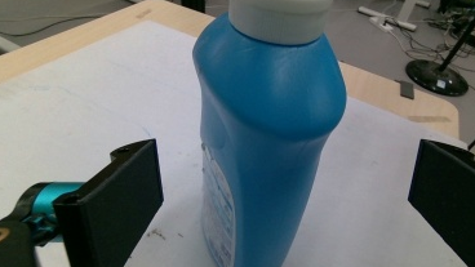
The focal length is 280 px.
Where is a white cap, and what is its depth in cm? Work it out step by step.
Position in the image: (278, 17)
Opposite edges: (230, 18), (325, 18)
Size in the image = 325 - 230 = 95 px
Actual size ≈ 3.0 cm
Depth = focal length × actual size / size in the image = 280 × 3.0 / 95 = 8.8 cm
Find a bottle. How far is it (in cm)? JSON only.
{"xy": [267, 65], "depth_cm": 8.9}
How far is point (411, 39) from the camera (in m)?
2.19
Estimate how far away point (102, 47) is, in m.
0.39
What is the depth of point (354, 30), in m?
2.16
